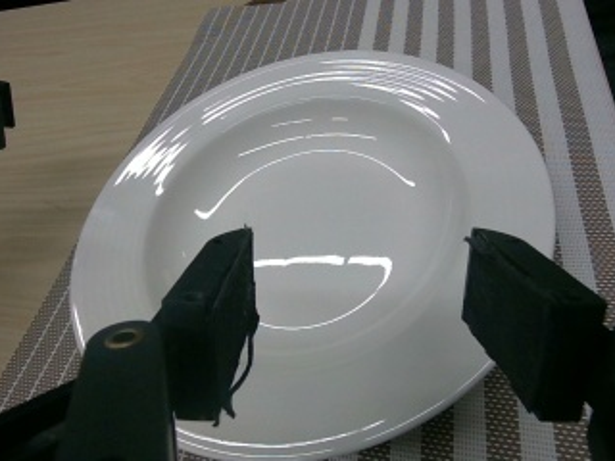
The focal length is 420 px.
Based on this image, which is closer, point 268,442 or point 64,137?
point 268,442

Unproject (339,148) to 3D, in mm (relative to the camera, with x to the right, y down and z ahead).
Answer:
(19, -47, 242)

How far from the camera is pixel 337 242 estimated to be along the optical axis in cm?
20.8

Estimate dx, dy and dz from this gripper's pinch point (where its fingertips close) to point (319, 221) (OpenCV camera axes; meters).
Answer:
(-0.007, -0.011, 0.107)

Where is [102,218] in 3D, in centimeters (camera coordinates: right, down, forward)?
(-10.3, -0.6, 21.4)

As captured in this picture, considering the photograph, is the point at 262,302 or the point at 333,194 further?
the point at 333,194

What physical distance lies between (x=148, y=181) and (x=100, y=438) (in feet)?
0.64

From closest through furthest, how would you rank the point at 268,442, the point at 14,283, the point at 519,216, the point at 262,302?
the point at 268,442
the point at 519,216
the point at 262,302
the point at 14,283

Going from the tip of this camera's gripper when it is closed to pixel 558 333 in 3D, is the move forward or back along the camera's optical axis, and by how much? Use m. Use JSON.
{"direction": "back", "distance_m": 0.046}

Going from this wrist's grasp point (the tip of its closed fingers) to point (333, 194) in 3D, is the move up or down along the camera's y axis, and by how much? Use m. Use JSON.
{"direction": "up", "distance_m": 0.026}

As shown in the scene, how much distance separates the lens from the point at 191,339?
6.8cm

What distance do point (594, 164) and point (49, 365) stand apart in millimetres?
291

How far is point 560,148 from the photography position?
0.21 metres

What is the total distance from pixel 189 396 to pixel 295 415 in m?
0.08

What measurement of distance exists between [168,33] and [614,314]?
0.41 meters

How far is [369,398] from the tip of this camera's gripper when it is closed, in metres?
0.06

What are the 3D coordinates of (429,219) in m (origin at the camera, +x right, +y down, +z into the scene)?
(0.058, -0.005, 0.196)

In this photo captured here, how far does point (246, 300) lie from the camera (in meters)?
0.09

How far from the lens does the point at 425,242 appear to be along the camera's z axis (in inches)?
7.54

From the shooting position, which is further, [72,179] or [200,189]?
[72,179]

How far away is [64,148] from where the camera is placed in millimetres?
323

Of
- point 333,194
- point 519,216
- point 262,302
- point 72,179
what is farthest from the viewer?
point 72,179

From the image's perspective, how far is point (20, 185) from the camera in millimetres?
310

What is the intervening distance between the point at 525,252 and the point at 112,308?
16.7 cm

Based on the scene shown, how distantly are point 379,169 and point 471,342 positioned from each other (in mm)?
112

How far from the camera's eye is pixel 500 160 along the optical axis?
0.18 m

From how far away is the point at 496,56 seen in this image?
26.4 centimetres
